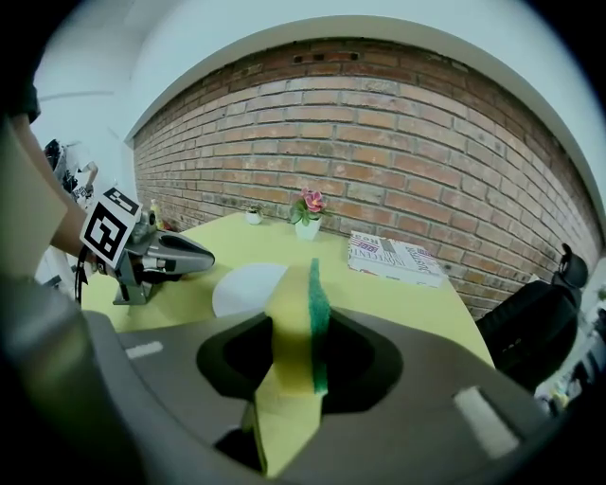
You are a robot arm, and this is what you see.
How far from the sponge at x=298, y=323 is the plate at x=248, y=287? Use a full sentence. The vector from the plate at x=248, y=287 to the sponge at x=298, y=323 has a length of 7.1 inches.
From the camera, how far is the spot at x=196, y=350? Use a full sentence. The distance from the camera to the spot at x=196, y=350 comes out to 1.6 inches.
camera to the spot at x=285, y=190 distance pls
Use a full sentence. The camera sees the spot at x=285, y=190 at a depth of 19.7 inches.
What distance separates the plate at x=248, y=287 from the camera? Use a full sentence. Measured from the camera, the plate at x=248, y=287 is 9.0 inches away.
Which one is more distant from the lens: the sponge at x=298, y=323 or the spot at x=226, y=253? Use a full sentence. Between the sponge at x=298, y=323 and the spot at x=226, y=253, the more distant from the lens is the spot at x=226, y=253.
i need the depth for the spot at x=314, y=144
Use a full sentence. In camera coordinates, the spot at x=314, y=144 has a depth of 16.1 inches.
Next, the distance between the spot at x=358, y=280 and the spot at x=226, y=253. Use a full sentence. The distance of the spot at x=358, y=280 from the spot at x=226, y=253 is about 12.0 inches.
